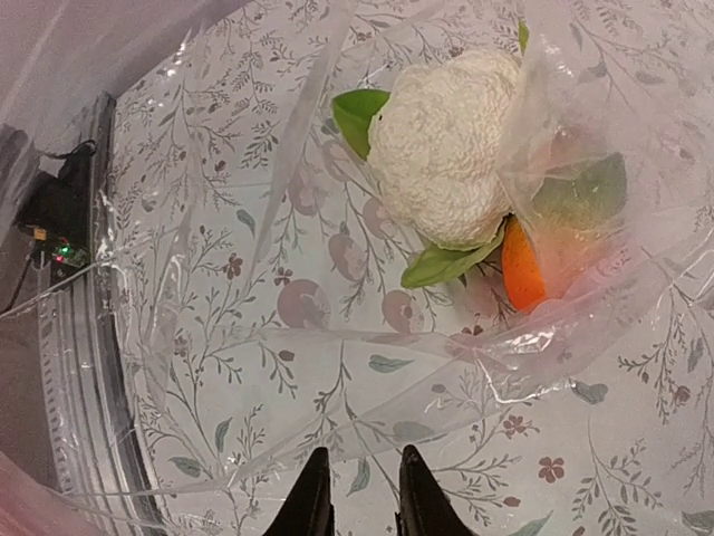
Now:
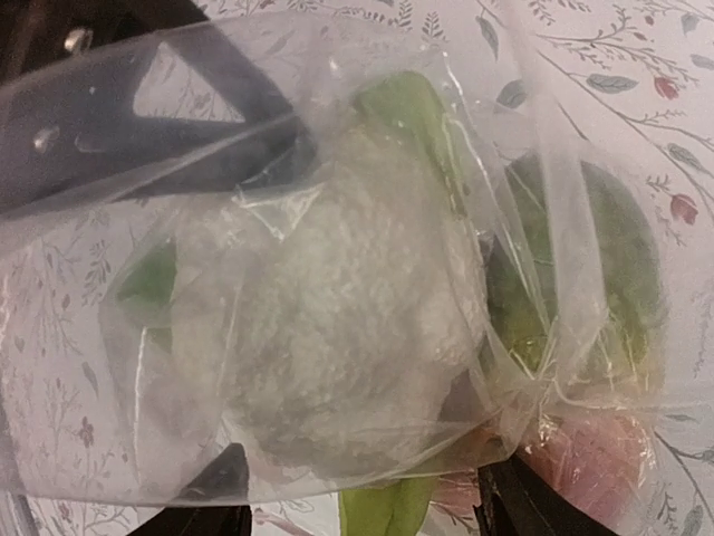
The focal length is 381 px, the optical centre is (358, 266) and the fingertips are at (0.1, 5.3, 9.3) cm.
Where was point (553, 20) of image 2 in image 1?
[618, 33]
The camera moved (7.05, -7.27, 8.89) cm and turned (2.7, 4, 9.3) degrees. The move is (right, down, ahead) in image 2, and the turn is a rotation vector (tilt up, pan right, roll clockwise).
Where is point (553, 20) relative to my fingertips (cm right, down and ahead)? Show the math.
In image 1: (618, 33)
Lens distortion: too large to triangulate
Estimated depth ≈ 17.3 cm
Right of the camera ≈ 11.6 cm
Down from the camera ≈ -14.6 cm
Offset = (right, down, depth) - fingertips = (11.6, -14.6, 17.3) - (0.1, 5.3, 9.3) = (11.5, -19.9, 8.0) cm
Would the fingertips close on that exact spot? no
